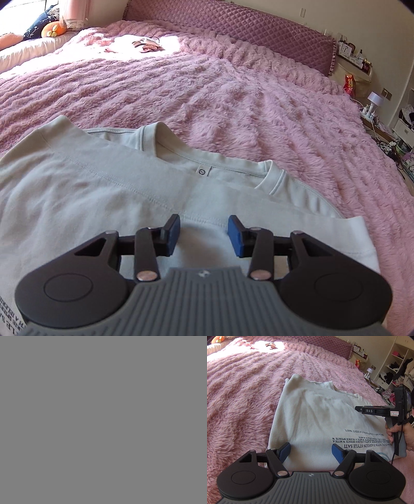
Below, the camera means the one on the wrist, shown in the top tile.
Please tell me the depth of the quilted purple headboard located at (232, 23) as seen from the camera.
The quilted purple headboard located at (232, 23) sits about 128.0cm away.
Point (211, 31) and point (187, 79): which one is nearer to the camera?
Point (187, 79), by the look of it.
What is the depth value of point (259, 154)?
That's 27.3cm.
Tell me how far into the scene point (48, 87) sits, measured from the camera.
Somewhere near 36.2cm.
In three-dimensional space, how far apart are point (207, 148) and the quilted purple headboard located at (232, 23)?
The distance is about 163.7cm.
